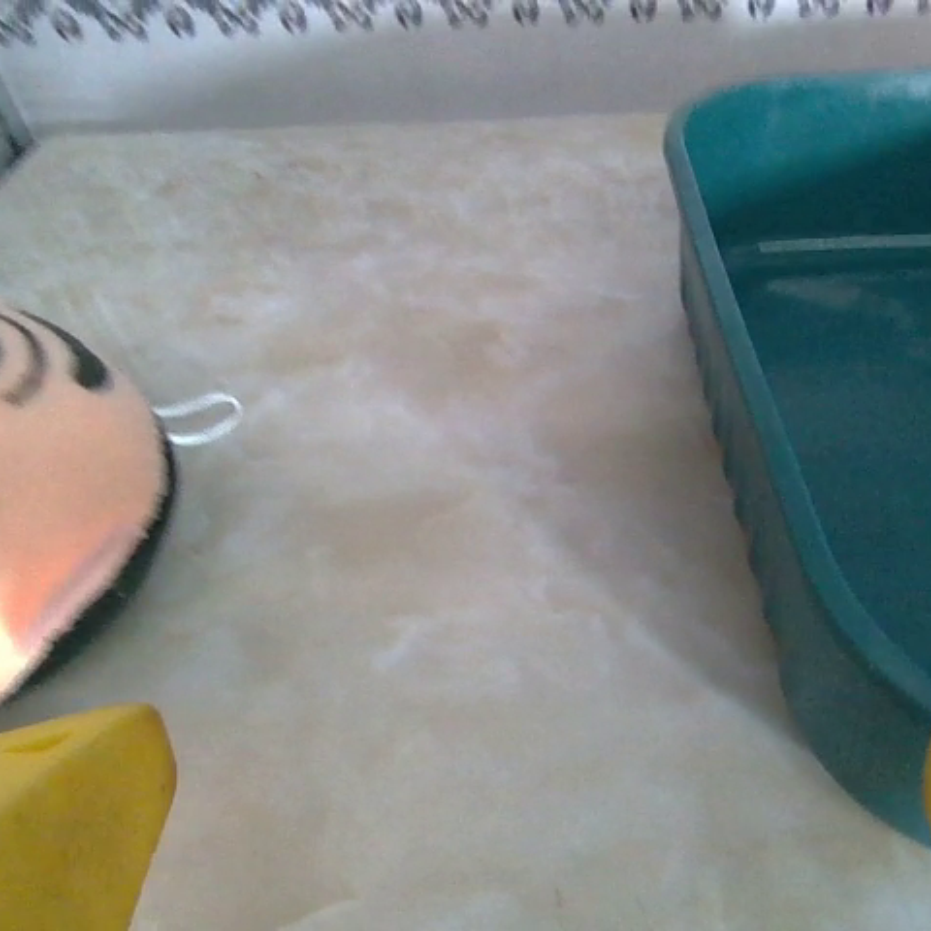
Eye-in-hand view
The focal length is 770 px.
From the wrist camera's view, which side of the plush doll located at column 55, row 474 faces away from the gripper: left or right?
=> left
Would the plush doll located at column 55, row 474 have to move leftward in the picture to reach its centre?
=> no
